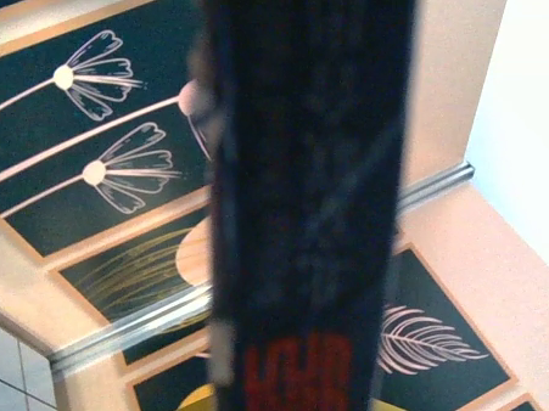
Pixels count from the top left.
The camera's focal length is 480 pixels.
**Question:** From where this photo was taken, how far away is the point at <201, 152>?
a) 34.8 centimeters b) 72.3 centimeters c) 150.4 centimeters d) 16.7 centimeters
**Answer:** b

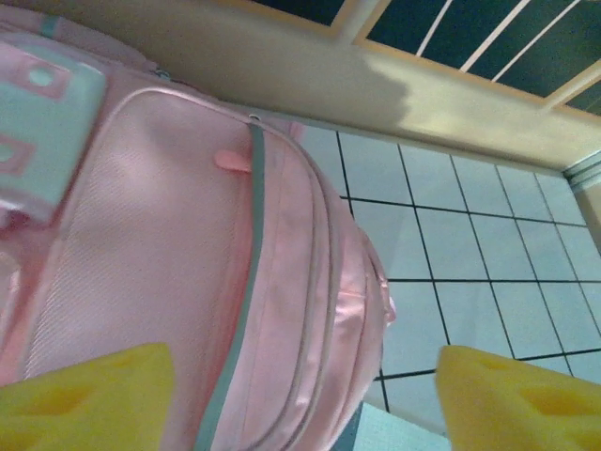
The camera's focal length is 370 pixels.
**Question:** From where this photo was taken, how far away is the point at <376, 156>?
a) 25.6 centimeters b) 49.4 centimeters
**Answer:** b

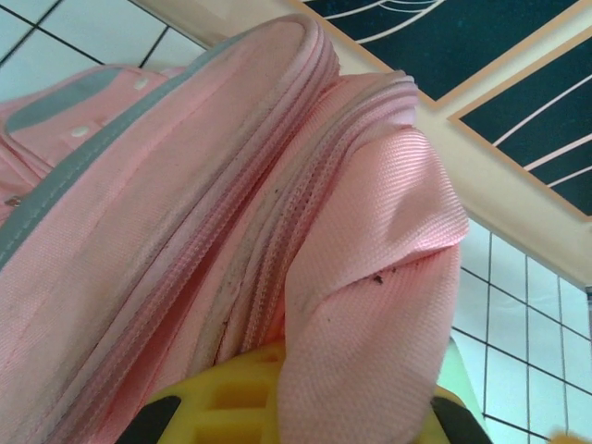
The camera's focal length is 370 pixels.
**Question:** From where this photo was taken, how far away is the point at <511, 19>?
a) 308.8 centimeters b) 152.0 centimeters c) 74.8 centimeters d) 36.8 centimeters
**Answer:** d

